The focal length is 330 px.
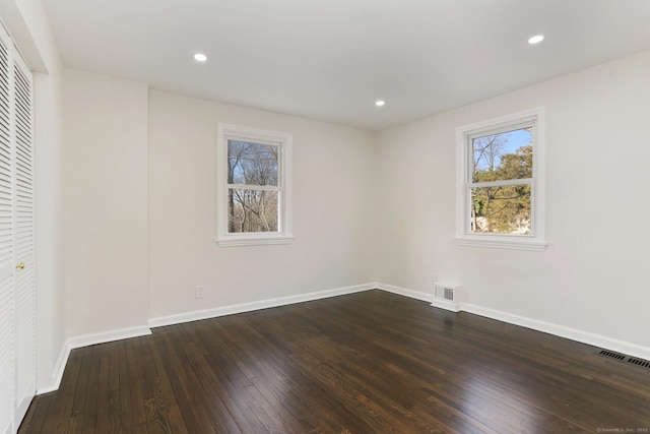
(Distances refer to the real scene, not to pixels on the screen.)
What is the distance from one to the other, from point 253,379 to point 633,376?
2.90 meters

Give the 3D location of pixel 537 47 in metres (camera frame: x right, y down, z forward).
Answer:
(1.78, -1.42, 2.72)

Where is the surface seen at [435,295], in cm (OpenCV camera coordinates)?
(150, 106, 443)

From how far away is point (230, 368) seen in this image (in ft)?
8.68

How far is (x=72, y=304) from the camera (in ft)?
10.1

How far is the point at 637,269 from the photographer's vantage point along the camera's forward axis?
9.41ft

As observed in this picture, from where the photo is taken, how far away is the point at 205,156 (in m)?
3.94

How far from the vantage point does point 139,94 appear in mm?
3371

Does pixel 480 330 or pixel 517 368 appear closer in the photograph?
pixel 517 368

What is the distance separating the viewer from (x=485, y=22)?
7.81 feet

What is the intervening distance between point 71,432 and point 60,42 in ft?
9.24

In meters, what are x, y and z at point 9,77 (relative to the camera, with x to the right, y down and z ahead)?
(-1.70, -0.75, 1.76)

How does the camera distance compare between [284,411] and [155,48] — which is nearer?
[284,411]

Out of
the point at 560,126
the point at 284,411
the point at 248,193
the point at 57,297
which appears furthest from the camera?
the point at 248,193

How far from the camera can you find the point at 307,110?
4.36 m

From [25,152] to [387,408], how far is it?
284 cm

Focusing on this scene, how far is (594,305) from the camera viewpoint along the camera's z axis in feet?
10.2

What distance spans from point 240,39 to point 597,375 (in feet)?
12.5

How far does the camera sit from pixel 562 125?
3324 mm

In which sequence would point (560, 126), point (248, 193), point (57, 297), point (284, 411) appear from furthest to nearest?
point (248, 193) > point (560, 126) > point (57, 297) > point (284, 411)

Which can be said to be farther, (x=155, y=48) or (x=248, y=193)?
(x=248, y=193)

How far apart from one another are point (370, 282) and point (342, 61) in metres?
3.59

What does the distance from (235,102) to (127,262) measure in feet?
7.23
